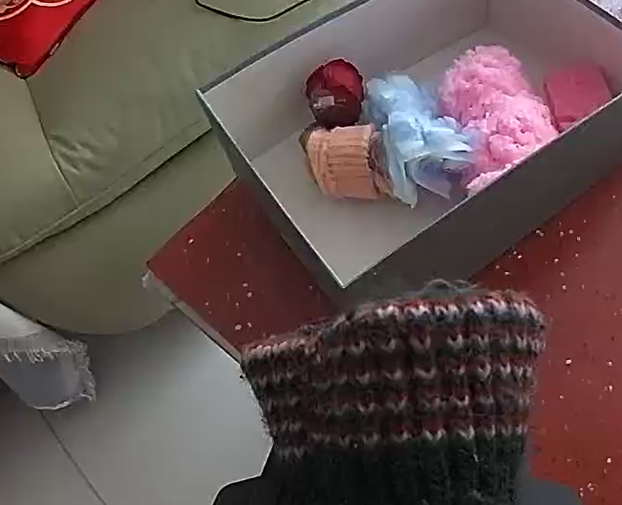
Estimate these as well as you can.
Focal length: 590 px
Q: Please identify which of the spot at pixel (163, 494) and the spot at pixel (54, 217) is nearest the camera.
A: the spot at pixel (54, 217)
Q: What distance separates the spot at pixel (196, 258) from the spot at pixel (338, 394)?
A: 0.399 m
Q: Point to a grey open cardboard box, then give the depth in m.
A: (585, 166), 0.378 m
